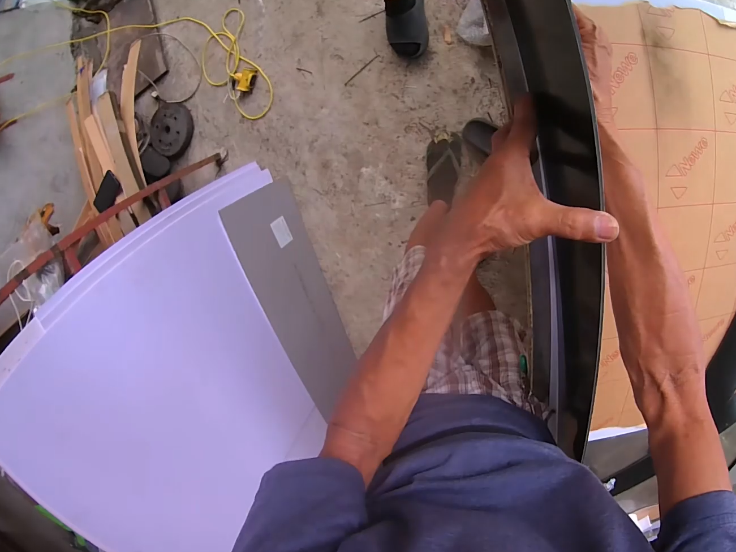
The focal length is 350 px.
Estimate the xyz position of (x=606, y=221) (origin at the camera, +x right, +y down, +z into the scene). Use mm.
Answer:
(158, -40, 191)

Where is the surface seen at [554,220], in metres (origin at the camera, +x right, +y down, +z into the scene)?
(0.125, -0.040, 0.211)

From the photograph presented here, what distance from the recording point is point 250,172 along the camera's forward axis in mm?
1130

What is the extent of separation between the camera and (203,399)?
87.2cm

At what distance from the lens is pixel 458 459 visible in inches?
12.46

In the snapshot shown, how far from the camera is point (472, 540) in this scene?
18.3 centimetres

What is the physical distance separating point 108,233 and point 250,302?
23.26 inches

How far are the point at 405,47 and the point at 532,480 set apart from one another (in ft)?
3.50

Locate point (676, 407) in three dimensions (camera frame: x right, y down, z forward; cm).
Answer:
(25.0, 10.5, 18.5)

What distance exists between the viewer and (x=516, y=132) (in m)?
0.25

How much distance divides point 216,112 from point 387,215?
2.530 feet

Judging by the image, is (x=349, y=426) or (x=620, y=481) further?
(x=620, y=481)

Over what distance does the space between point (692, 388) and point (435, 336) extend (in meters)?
0.24

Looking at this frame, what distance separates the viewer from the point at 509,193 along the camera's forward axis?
23.5 cm

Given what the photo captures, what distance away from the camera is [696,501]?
0.382 feet

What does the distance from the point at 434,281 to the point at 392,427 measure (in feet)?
0.54

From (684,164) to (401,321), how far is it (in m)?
0.39

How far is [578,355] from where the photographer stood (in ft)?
1.66

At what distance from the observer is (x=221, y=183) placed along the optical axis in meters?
1.02
